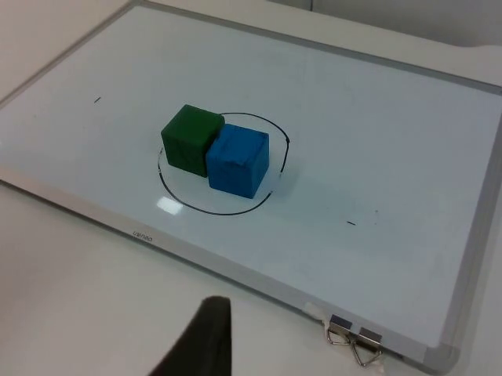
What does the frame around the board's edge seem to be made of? Grey metal or plastic
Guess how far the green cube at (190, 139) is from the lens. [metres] 0.477 m
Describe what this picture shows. A green block and a blue block sit side by side within a hand-drawn loop on a framed whiteboard, which lies on a pale surface, with a dark blurry shape at the bottom of the view.
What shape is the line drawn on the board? It is a rough circle or oval.
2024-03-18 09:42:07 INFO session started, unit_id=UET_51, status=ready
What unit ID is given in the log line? The unit ID is UET_51.
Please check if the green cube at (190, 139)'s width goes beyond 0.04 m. yep
